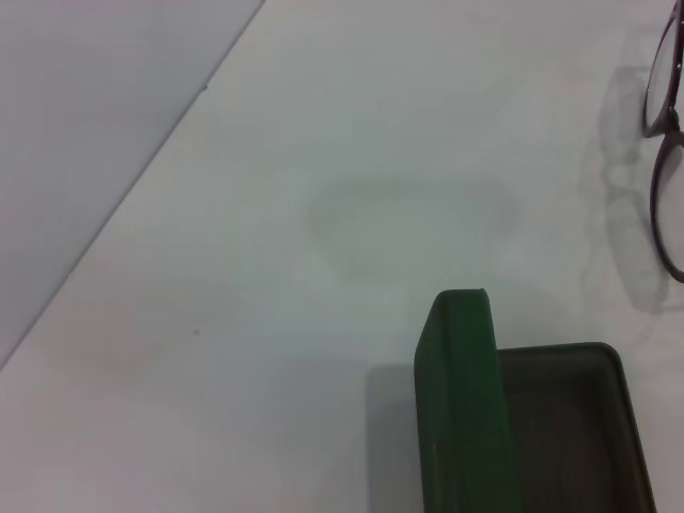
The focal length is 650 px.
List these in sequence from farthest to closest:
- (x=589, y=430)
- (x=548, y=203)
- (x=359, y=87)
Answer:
(x=359, y=87), (x=548, y=203), (x=589, y=430)

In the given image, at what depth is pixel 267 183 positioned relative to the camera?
342 mm

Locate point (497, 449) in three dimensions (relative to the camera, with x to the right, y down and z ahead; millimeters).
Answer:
(45, 53, 182)

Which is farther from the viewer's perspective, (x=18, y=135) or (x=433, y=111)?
(x=433, y=111)

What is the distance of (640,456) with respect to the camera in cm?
25.4

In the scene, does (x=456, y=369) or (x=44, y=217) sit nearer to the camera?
(x=456, y=369)

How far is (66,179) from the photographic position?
1.005 feet

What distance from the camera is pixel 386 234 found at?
1.046 feet

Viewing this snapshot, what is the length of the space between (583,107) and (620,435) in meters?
0.170

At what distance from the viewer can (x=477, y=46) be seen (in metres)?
0.368

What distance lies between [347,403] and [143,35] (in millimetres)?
199

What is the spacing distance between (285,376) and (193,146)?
14.5 cm

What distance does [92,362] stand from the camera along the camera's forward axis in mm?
307

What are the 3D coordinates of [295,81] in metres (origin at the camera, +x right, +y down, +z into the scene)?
(-0.022, -0.102, 0.373)

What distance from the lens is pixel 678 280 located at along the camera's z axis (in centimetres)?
28.8

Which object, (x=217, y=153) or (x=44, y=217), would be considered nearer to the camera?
(x=44, y=217)

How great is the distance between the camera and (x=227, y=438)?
28.1 centimetres

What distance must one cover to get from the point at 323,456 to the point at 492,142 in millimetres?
178

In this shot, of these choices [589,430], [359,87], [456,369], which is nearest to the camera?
[456,369]

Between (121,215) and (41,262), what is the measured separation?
4.8 centimetres

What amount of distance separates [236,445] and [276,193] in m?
0.129

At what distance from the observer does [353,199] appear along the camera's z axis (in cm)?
33.1

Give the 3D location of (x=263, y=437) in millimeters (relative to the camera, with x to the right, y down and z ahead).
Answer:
(-30, 76, 279)
